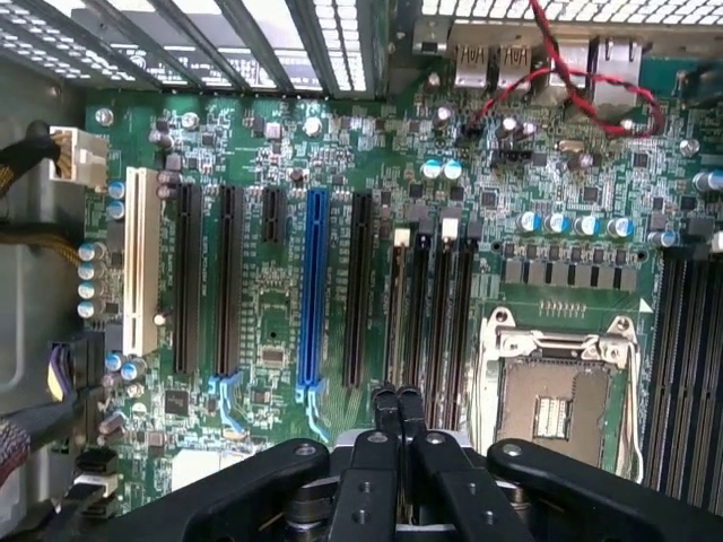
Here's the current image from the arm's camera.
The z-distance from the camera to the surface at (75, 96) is 0.209m.
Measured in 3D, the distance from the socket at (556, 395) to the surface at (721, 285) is 0.088m.
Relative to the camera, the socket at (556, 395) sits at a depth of 0.207m.
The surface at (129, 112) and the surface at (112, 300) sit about 0.091m from each other.
